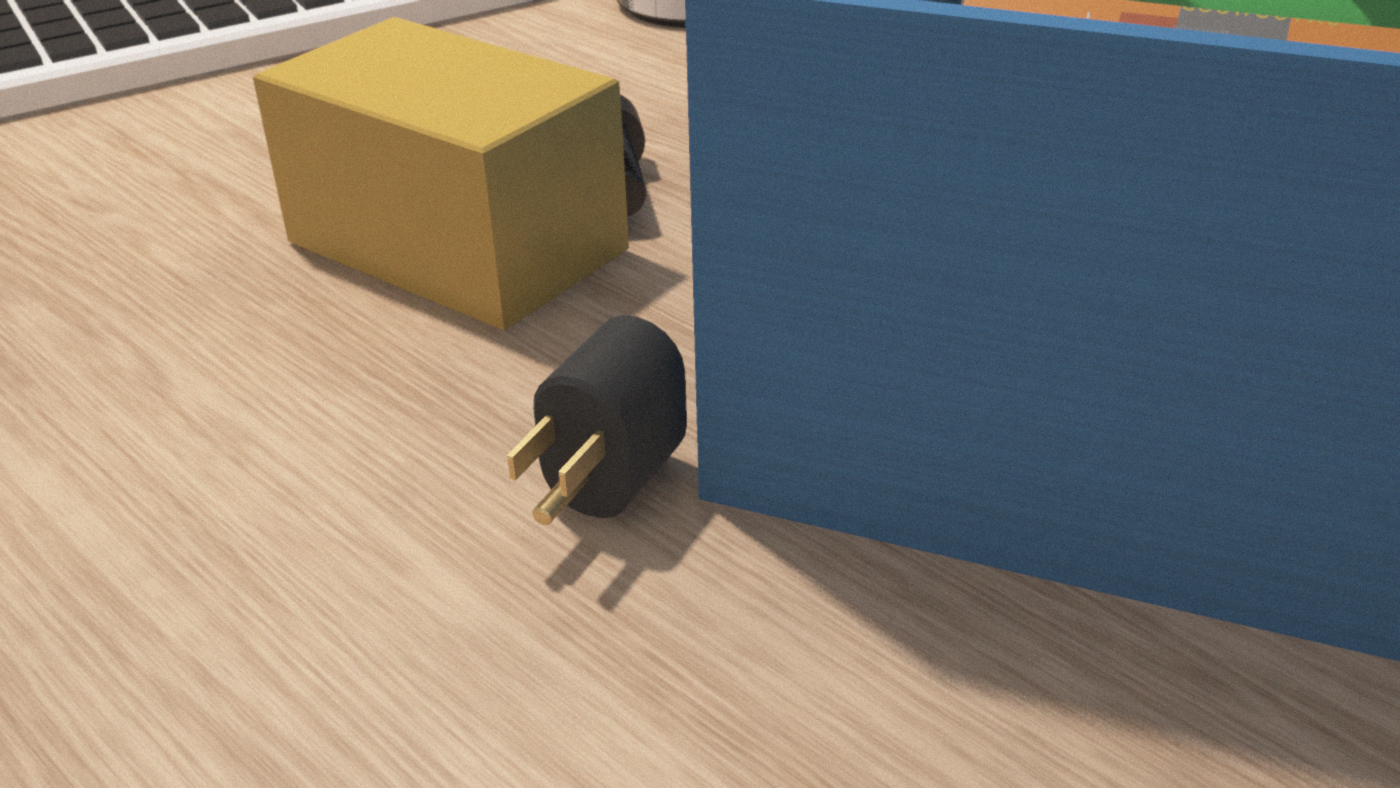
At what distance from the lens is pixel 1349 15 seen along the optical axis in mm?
396

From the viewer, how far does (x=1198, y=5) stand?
16.08 inches

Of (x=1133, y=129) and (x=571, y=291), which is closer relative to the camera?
(x=1133, y=129)

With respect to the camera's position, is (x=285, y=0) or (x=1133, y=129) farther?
(x=285, y=0)

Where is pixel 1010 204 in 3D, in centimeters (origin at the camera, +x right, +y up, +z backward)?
(5.6, 3.4, -25.5)

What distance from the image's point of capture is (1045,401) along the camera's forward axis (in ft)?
0.902

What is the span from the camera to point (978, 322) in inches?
10.65

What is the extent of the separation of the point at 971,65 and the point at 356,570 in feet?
0.547

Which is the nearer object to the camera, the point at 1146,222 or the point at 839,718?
the point at 1146,222

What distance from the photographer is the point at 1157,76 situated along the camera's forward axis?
0.232m

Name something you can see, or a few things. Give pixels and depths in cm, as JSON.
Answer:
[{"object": "charger", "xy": [606, 420], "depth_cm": 29.8}]

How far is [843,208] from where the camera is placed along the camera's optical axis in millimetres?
268

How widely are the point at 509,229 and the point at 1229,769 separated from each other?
216 mm

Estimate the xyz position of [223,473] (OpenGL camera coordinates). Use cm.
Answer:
(-11.3, -1.9, -33.5)

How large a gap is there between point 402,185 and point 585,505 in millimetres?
116

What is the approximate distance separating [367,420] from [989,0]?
0.181 m

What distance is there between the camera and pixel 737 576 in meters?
0.302

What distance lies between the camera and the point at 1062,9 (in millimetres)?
323
